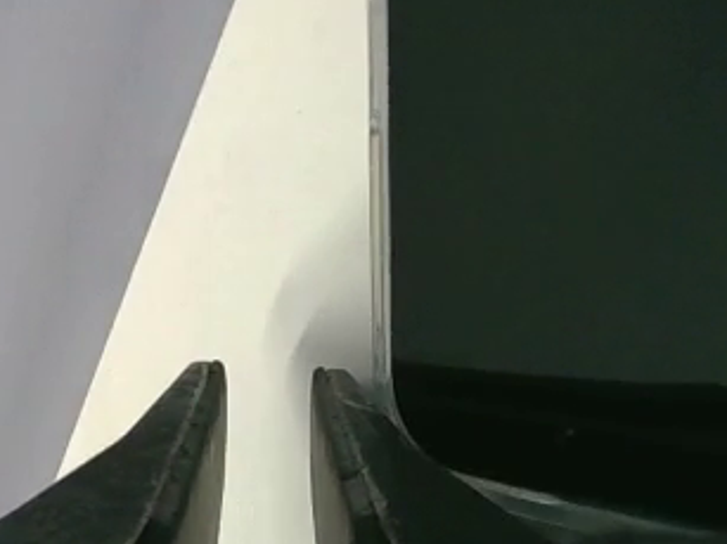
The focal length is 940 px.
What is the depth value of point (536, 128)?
4.7 in
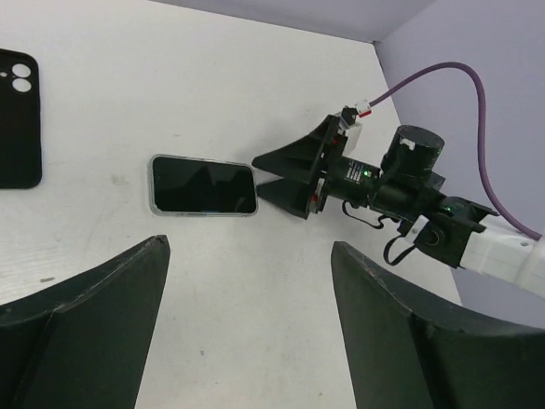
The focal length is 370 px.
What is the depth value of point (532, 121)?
26.2 in
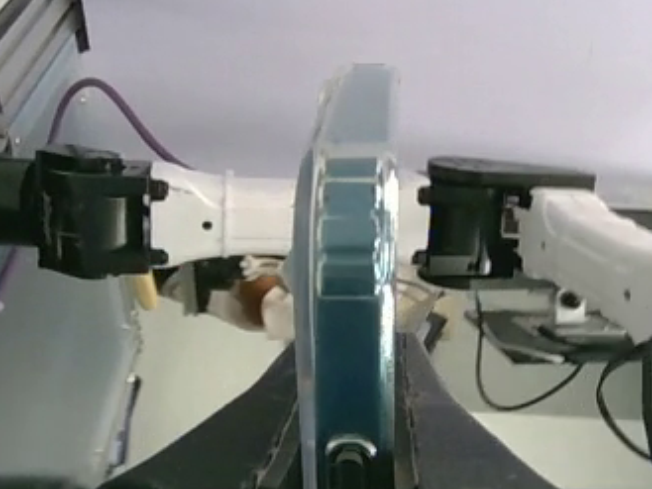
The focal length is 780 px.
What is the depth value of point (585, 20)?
31.6 in
